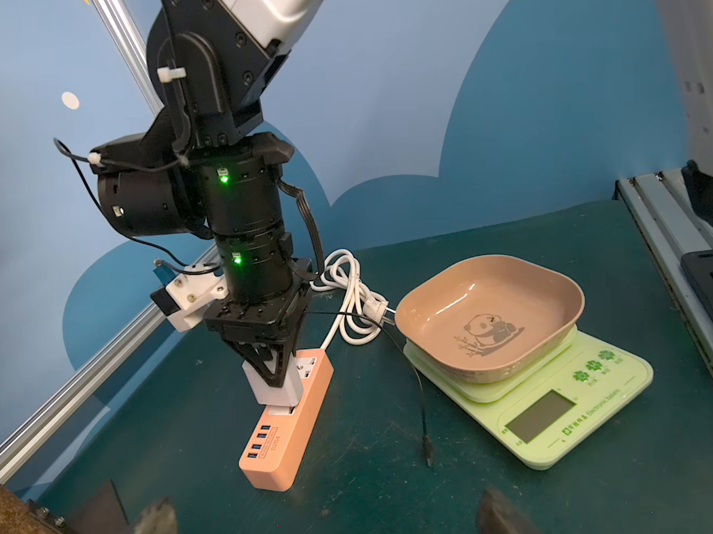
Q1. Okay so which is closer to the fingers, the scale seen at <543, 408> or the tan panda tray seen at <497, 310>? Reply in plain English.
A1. I'd say the scale.

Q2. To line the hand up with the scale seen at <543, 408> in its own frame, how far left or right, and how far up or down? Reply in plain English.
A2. To line the gripper up with the scale seen at <543, 408> in its own frame, it should move 17.6 cm right and 11.9 cm down.

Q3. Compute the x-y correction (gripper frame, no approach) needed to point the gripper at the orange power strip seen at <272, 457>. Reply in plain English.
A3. You'd move 4.8 cm left and 18.9 cm down.

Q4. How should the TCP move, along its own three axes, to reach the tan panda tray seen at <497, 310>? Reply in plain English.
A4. The gripper should go 17.4 cm right, 9.0 cm down and 25.4 cm forward.

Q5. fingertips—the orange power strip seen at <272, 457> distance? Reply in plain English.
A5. 26.0 cm, roughly.

